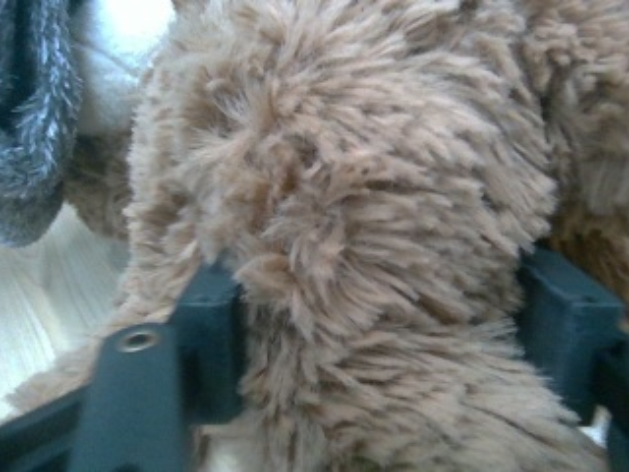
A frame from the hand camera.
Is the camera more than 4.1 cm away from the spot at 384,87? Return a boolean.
true

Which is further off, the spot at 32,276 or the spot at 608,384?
the spot at 32,276

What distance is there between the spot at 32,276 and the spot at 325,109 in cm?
25.7 cm

